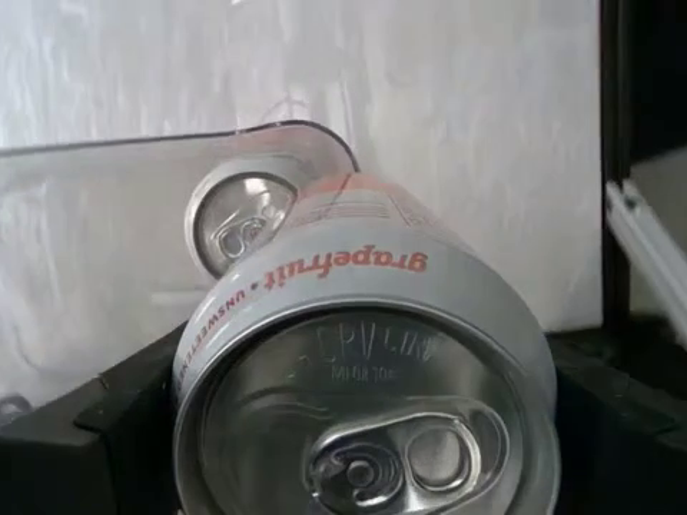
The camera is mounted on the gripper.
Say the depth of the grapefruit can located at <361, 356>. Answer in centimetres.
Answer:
Looks like 7.1 cm.
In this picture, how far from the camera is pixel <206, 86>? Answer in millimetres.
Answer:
It's roughly 306 mm from the lens.
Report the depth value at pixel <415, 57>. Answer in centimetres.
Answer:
Looks like 32.3 cm.
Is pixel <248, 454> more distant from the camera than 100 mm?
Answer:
no
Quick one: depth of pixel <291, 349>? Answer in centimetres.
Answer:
Roughly 7.1 cm.
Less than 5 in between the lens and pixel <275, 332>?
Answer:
yes
